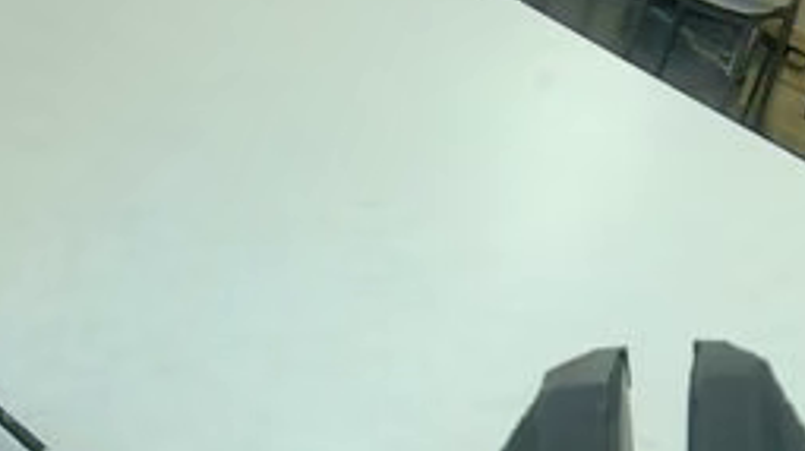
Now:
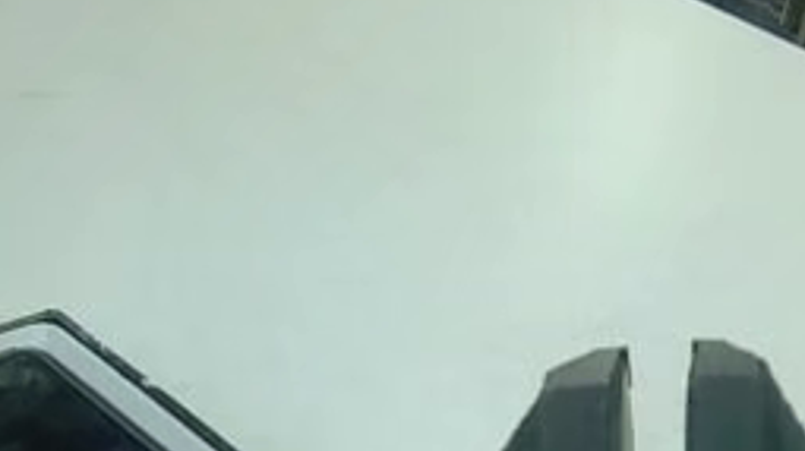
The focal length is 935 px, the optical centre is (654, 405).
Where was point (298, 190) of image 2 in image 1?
[219, 249]
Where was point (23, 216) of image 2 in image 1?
out of view
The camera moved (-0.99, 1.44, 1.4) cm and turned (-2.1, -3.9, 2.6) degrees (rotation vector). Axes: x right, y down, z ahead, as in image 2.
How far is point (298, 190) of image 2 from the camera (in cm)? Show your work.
In image 1: (219, 249)
Lens distortion: small
Corrected for the turn = (219, 249) rotated by (2.1, 3.9, -2.6) degrees = (285, 237)
Parallax in y = 237 - 190 = 47 px
Pixels from centre = 237 - 405 = -168 px
Depth = (focal length * move down - pixels from centre * move ahead) / parallax = (935 * 1.44 - (-168) * 1.4) / 47 = (1346.4 - (-235.2)) / 47 = 1581.6 / 47 = 33.7 cm
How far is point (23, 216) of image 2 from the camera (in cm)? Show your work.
In image 1: out of view, so can't triangulate
Estimated depth: about 29.1 cm
